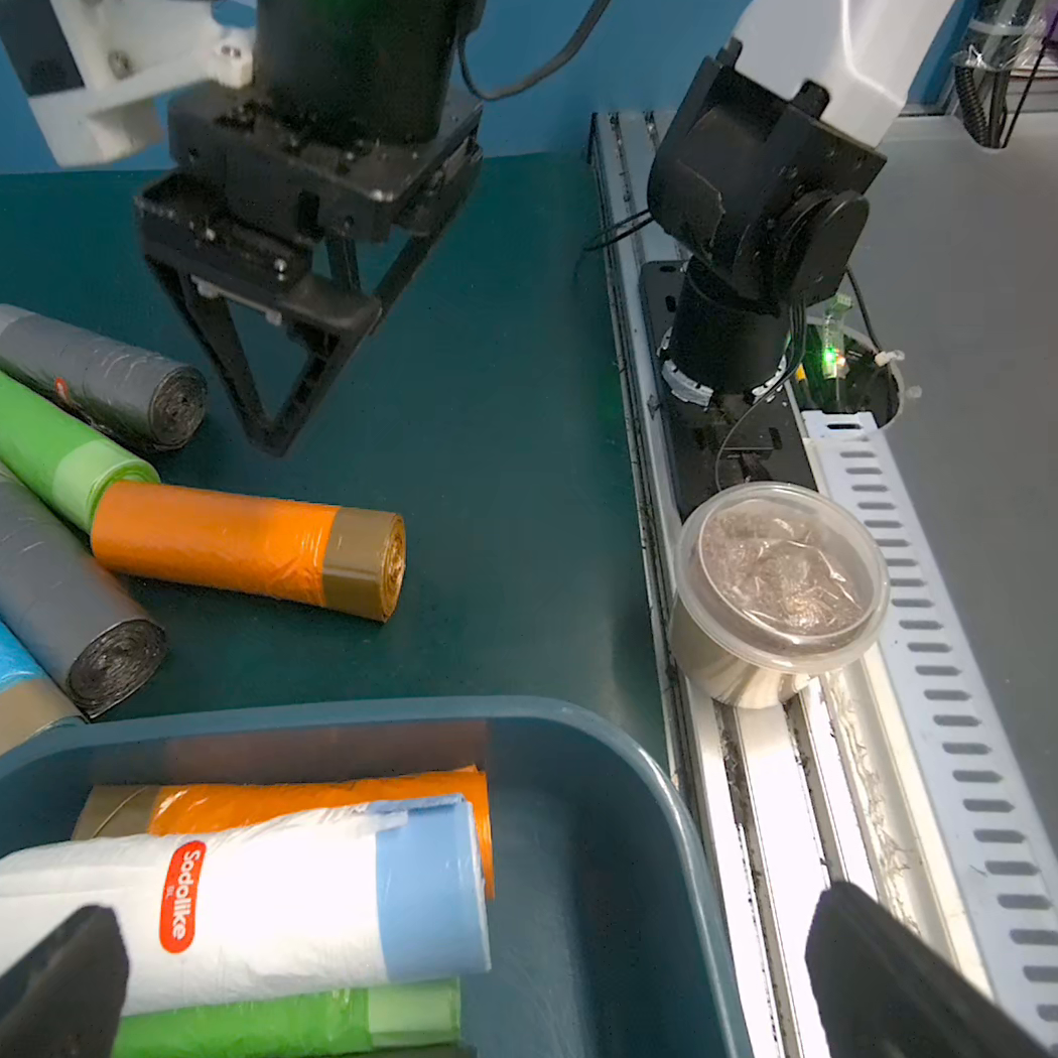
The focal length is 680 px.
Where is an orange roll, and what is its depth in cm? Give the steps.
Location: (316, 555)
Endpoints: (96, 513), (403, 570)
Size in pixels = √((403 − 96)² + (570 − 513)²) = 312 px
Real size ≈ 14.9 cm
Depth = focal length × real size / size in pixels = 680 × 14.9 / 312 = 32.5 cm
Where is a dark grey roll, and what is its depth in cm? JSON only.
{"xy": [60, 601], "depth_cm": 29.0}
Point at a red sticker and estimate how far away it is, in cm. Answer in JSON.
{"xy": [181, 874], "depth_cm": 18.5}
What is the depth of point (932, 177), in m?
0.52
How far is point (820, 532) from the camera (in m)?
0.27
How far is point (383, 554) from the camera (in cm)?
30.2
